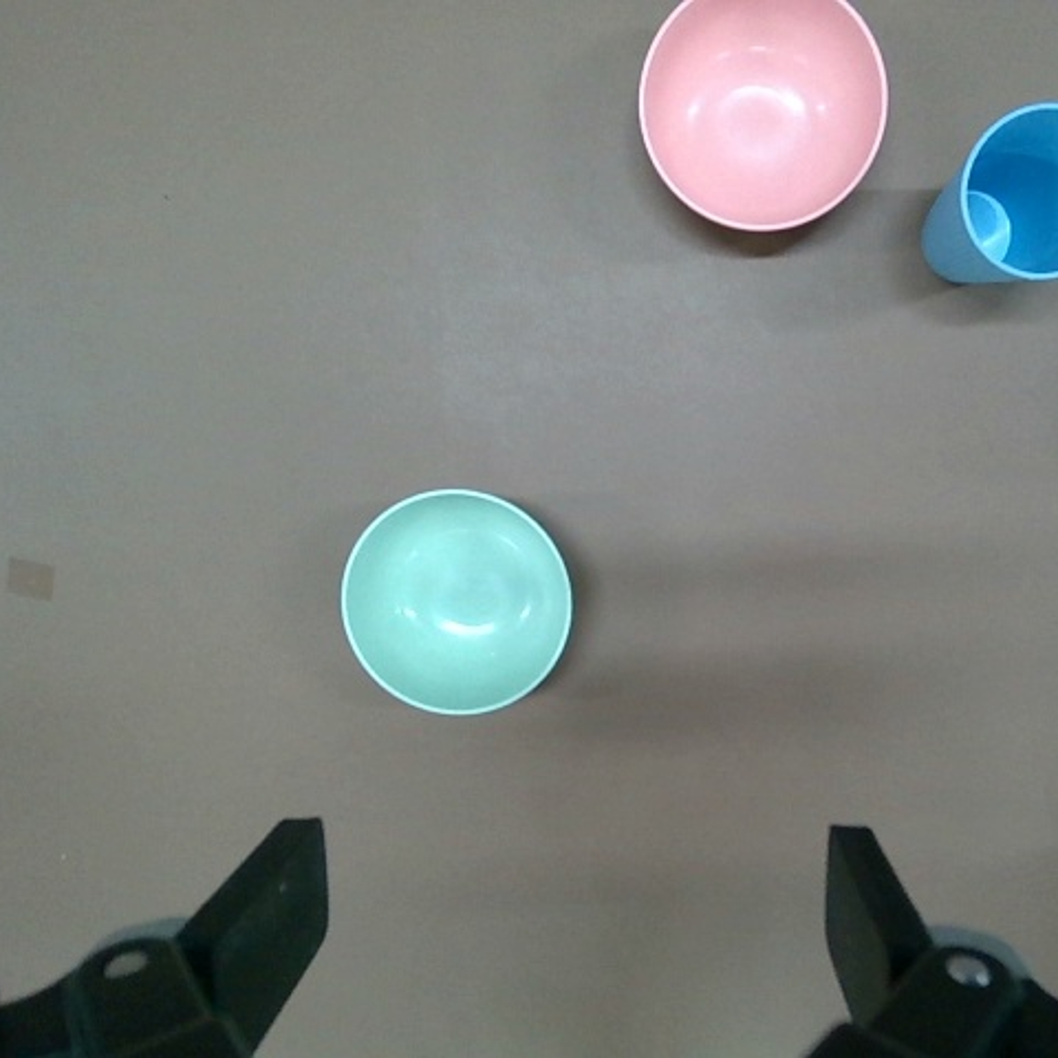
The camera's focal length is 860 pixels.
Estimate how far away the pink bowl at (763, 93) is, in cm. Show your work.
Actual size ≈ 13.4 cm
Edge pixels: (640, 115), (884, 115)
Size in the image = 884 − 640 = 244 px
Depth = focal length × actual size ÷ size in the image = 860 × 13.4 ÷ 244 = 47.2 cm
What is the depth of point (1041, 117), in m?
0.417
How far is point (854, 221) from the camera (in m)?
0.519
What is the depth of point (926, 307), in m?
0.525
